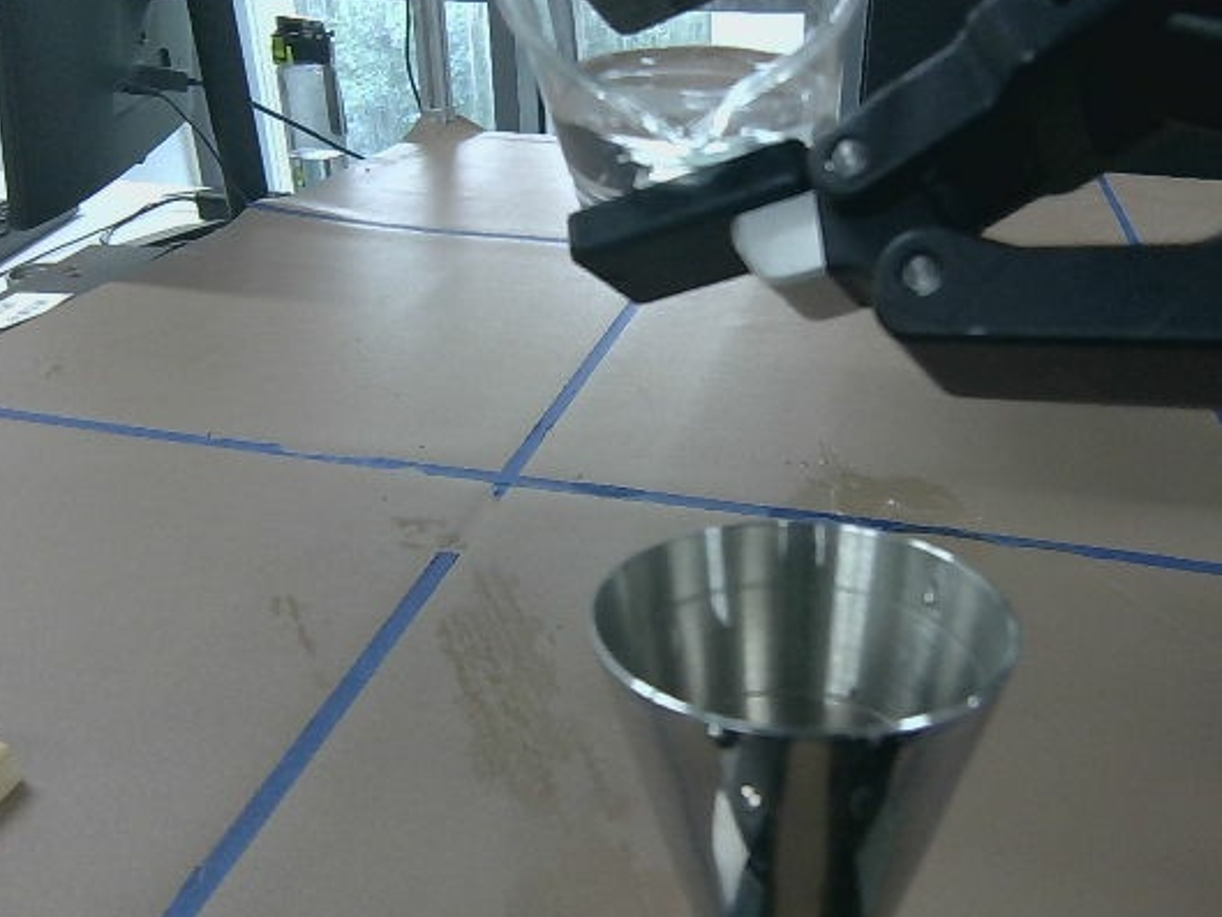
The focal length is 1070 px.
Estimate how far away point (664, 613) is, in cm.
23.0
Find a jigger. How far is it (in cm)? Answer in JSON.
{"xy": [809, 673], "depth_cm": 24.0}
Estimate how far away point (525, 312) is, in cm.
78.4
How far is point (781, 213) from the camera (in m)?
0.15
